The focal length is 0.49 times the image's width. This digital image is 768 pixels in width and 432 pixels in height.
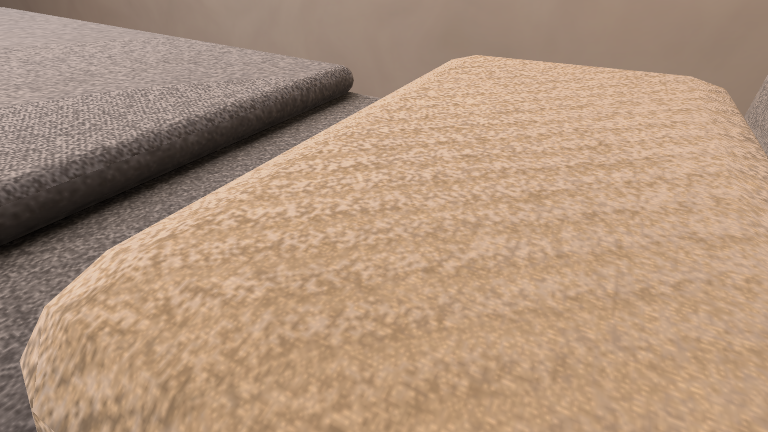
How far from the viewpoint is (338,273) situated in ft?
0.54

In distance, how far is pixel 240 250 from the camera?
0.588 feet

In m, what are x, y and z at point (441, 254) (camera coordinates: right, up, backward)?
(0.026, -0.017, -0.176)

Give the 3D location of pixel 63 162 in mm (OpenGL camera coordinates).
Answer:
(-337, 56, -407)

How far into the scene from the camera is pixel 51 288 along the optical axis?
336 mm

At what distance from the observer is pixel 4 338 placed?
0.29 meters

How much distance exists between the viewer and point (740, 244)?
180 mm

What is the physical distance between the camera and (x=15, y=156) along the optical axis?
41.0 cm

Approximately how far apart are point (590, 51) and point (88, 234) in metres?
1.34

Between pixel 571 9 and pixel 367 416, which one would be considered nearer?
pixel 367 416

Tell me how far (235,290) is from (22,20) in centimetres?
149.7

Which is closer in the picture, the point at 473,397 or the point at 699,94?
the point at 473,397

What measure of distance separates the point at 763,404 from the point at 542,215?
107mm

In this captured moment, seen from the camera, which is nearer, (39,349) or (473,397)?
(473,397)

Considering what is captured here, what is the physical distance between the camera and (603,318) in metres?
0.14

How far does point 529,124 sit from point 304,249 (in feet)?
0.72

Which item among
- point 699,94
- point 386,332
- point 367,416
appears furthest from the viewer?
point 699,94

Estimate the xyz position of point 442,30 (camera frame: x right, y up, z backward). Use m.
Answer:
(0.209, 0.662, -1.383)

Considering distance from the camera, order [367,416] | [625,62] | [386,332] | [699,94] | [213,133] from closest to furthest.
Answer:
[367,416]
[386,332]
[699,94]
[213,133]
[625,62]

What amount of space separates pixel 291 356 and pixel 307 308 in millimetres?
20

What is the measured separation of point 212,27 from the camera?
1.91 m

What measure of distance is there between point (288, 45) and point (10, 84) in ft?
4.15

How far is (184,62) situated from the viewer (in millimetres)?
767
